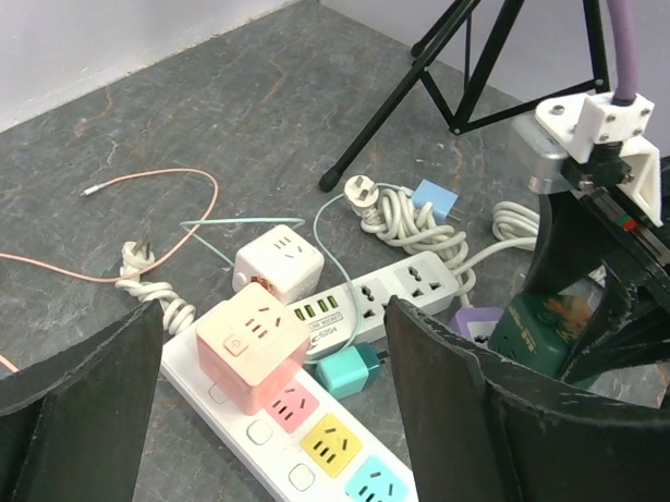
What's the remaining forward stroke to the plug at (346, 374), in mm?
77 millimetres.

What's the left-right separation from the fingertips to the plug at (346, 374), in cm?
Right 5 centimetres.

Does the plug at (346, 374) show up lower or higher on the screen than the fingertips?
Lower.

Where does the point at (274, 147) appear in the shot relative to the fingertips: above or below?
Above.

